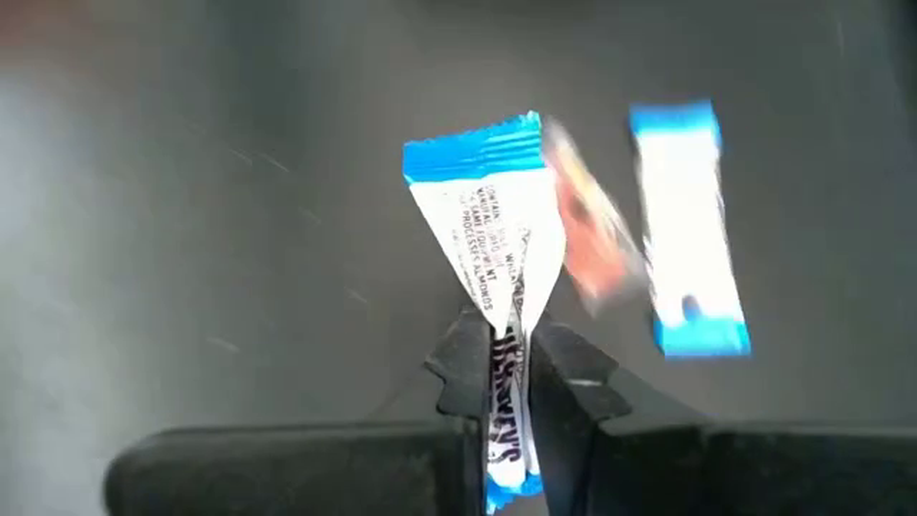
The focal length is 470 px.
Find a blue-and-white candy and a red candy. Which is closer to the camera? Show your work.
Blue-and-white candy: at (487, 228), depth ≈ 10.4 cm
Red candy: at (595, 235), depth ≈ 18.9 cm
Compare the depths: 10.4 < 18.9
Answer: blue-and-white candy
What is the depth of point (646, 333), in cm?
18.8
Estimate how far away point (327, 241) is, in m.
0.199
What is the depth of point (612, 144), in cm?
19.3
